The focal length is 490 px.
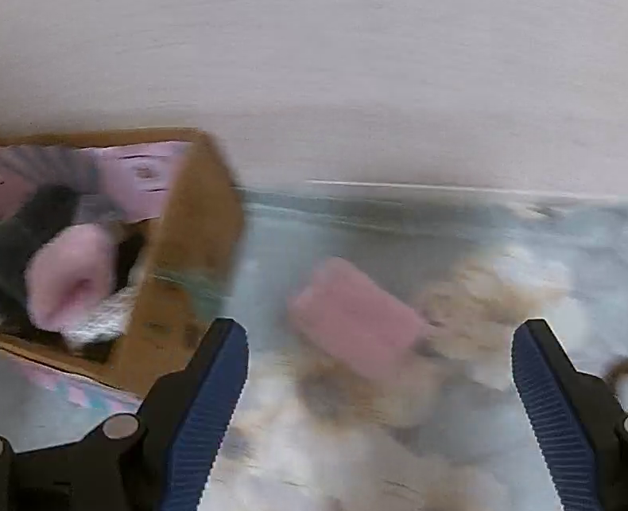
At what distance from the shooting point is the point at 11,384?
1.170 feet

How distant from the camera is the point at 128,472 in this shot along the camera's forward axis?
0.074m

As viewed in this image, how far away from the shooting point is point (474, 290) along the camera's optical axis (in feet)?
0.991

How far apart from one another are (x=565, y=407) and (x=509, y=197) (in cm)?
23.7

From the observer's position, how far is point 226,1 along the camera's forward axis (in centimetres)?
21.9

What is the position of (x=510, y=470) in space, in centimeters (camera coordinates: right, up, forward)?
(10.7, -12.6, 24.4)

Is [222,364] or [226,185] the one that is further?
[226,185]

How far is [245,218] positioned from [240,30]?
15.9cm

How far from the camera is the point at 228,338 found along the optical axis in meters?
0.107

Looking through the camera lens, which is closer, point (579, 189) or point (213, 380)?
point (213, 380)

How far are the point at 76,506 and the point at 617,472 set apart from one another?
8.6cm

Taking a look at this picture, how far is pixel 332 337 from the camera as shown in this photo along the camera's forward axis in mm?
309

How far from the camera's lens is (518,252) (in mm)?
305

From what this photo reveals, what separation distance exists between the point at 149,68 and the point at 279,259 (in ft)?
0.519

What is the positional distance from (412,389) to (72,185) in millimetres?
311

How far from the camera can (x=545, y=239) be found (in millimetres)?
299

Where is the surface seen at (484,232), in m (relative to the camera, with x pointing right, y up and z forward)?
(0.113, 0.014, 0.312)

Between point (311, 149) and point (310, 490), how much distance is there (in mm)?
208

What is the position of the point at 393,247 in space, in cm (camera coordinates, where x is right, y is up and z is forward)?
(5.4, 0.5, 33.0)

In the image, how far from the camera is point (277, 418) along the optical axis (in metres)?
0.291

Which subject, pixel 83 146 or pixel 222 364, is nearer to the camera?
pixel 222 364
